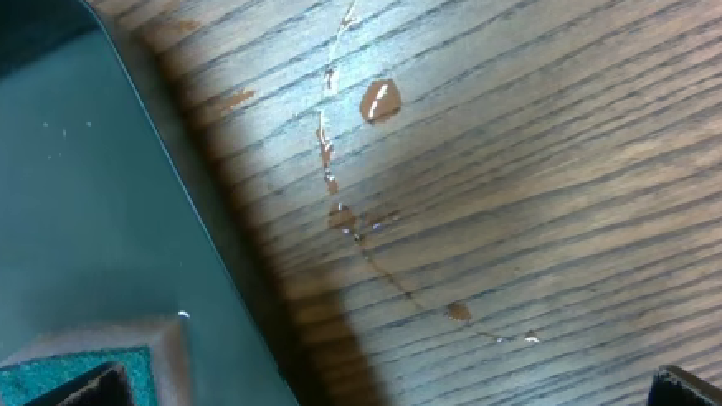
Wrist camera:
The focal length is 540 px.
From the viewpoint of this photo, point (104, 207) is 19.1 cm away.
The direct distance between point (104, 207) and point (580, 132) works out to 16.5 cm.
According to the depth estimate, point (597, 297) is 18.4 cm from the camera.
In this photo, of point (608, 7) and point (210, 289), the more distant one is point (210, 289).
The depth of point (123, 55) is 15.7 cm.
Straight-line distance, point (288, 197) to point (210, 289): 4.4 cm.
